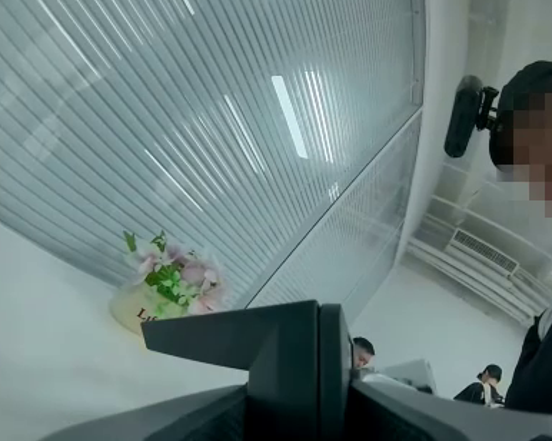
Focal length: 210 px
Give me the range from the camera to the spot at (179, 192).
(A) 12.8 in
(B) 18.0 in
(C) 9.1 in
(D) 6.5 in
B

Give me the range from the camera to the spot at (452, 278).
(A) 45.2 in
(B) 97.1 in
B

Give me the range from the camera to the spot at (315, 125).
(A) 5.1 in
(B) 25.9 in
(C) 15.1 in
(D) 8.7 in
B

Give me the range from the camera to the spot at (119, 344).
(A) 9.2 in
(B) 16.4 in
A

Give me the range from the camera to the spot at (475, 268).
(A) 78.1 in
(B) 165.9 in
A

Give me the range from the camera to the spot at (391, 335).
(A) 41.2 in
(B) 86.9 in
B

